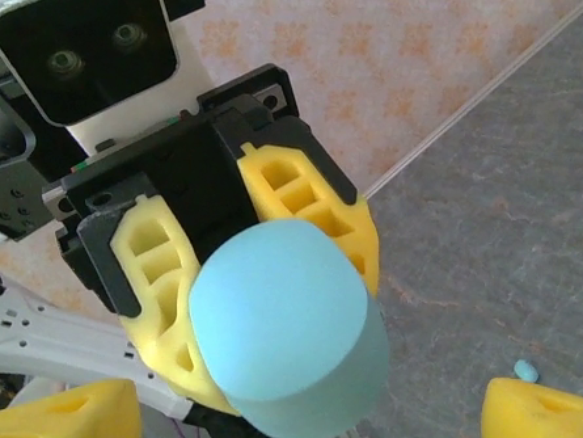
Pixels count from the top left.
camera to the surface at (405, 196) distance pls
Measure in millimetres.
683 millimetres
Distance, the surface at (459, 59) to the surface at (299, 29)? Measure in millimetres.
258 millimetres
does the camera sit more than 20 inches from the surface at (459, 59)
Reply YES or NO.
YES
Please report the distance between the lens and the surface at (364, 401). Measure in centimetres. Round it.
11 centimetres
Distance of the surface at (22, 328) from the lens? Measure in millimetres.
447 millimetres
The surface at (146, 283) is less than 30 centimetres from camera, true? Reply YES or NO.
YES
